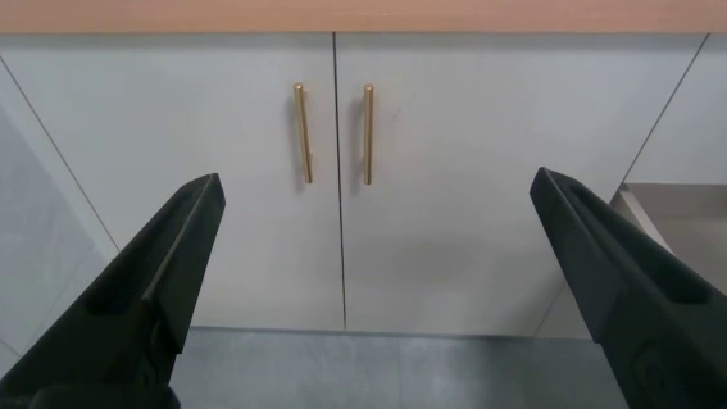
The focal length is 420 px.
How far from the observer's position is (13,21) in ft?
1.454

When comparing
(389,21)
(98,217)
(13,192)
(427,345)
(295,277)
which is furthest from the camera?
(427,345)

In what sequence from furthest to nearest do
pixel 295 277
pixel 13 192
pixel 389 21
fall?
pixel 295 277, pixel 13 192, pixel 389 21

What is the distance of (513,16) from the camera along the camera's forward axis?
453 mm

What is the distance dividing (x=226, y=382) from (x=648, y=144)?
96.2 centimetres

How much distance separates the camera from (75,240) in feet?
2.195

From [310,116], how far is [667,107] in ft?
1.477

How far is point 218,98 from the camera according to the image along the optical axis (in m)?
0.514

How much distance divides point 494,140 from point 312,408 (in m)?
0.729

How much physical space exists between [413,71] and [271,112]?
18.5 cm

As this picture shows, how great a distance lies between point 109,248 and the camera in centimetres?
72.1

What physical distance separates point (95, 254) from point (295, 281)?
36.0cm

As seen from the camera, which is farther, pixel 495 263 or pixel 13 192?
pixel 495 263

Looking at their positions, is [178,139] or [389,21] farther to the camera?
[178,139]

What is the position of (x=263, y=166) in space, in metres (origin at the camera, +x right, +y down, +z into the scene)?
(-0.144, -0.055, 0.595)

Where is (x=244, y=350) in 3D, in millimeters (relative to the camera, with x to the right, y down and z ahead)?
(-298, 365, 1032)

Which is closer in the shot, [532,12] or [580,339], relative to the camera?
[532,12]

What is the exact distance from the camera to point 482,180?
619 mm

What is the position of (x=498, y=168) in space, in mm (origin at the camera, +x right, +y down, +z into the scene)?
(192, -51, 603)

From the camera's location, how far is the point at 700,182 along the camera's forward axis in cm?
63.1

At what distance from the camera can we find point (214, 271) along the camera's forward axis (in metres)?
0.775

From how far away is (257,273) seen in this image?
784 millimetres

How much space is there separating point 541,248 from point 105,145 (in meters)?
0.703
